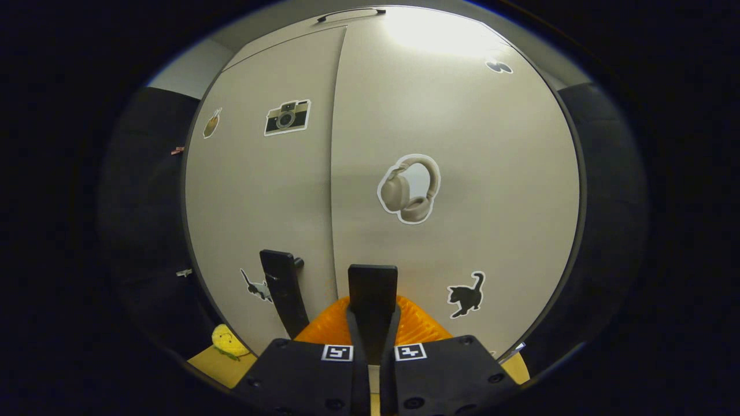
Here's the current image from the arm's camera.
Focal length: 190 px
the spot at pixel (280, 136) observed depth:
13.7 centimetres.
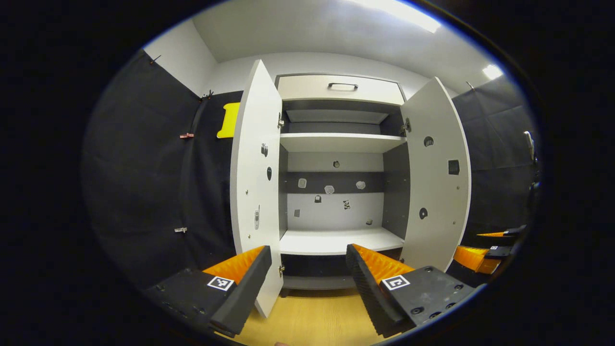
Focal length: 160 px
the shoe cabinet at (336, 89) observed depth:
49.5 centimetres.
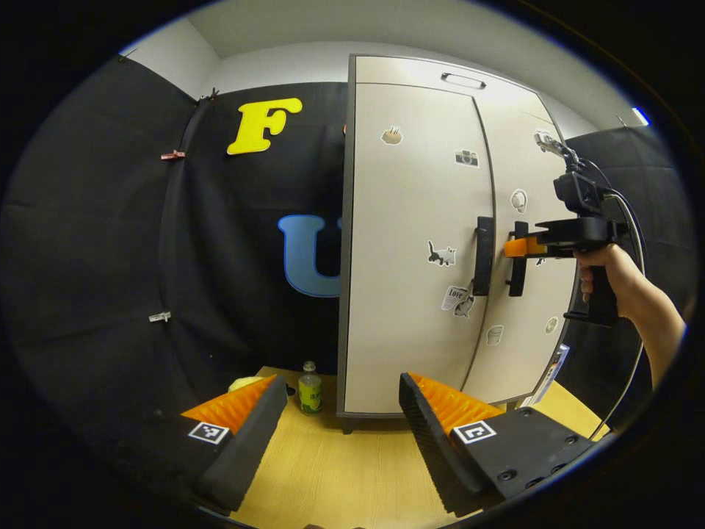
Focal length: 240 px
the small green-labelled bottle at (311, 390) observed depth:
53.4 centimetres.
